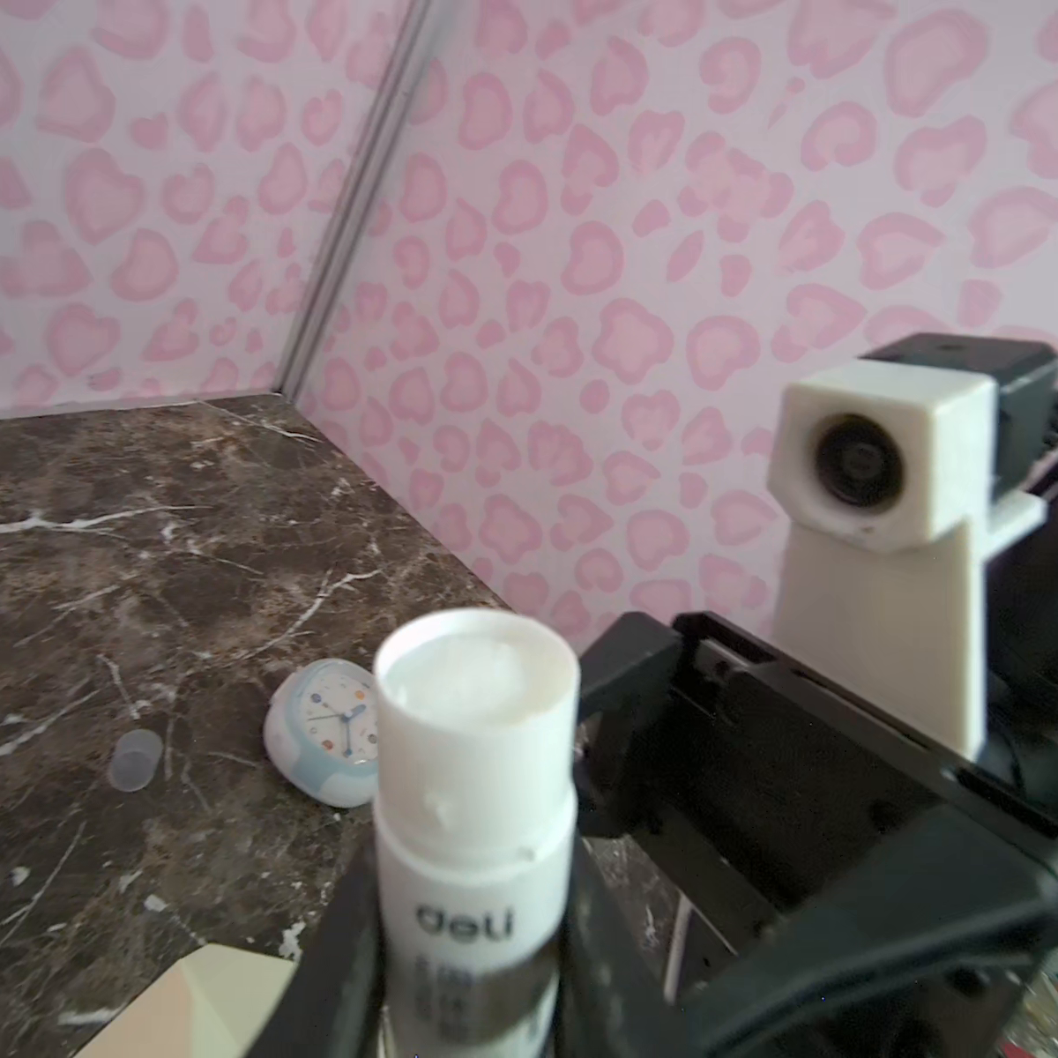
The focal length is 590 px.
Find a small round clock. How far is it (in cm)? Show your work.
Pixel: (324, 742)
Edges: (320, 659), (320, 802)
Span in pixels = 802 − 659 = 143 px
Real span ≈ 9.9 cm
Depth = focal length × real span / span in pixels = 590 × 9.9 / 143 = 40.8 cm
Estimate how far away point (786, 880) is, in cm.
15.0
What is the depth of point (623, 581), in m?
0.728
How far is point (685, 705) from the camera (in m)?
0.174
